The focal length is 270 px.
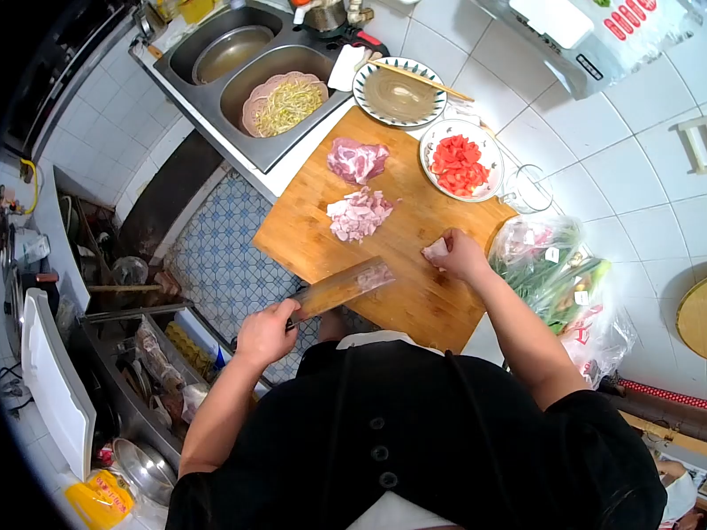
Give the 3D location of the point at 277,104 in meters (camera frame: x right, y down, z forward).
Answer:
(-0.225, -0.433, 0.636)

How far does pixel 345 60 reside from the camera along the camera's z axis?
522mm

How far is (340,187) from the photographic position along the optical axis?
513 millimetres

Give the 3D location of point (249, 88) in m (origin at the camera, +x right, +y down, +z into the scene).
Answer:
(-0.316, -0.492, 0.614)

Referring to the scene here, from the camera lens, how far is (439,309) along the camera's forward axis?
51.3cm

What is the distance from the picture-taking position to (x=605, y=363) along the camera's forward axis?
17.04 inches

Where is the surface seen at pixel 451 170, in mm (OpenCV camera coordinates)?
(191, -192, 499)

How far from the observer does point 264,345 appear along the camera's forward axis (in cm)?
38.1

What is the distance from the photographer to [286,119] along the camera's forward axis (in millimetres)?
637

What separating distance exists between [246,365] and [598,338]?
2.408ft

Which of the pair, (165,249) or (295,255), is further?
(165,249)

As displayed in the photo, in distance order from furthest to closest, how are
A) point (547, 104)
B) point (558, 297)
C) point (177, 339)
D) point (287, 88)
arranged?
point (177, 339)
point (287, 88)
point (558, 297)
point (547, 104)

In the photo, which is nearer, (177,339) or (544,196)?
(544,196)

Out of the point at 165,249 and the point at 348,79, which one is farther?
the point at 165,249

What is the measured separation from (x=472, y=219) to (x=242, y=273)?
1119 mm

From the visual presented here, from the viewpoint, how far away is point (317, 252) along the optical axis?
506 millimetres

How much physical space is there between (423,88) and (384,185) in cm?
24.8

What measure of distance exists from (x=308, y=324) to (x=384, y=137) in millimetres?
980

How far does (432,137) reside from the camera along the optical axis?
49.7 cm

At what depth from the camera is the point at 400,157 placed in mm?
524

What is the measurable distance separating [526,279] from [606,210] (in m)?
0.261

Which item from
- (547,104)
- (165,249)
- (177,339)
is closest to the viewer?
(547,104)

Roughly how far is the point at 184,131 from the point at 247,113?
94.0 centimetres
